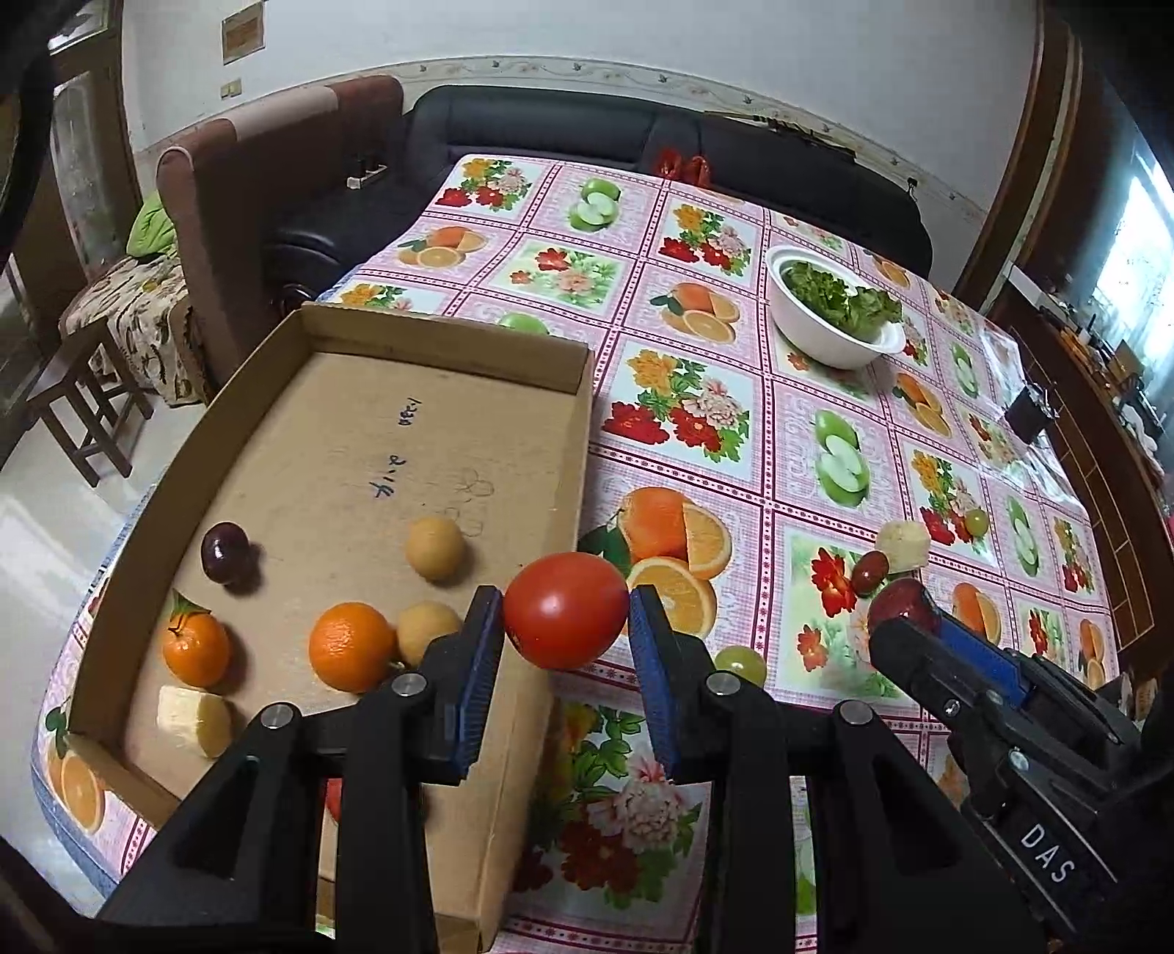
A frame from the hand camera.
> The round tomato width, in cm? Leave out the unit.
3.3
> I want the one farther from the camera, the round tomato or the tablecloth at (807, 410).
tablecloth
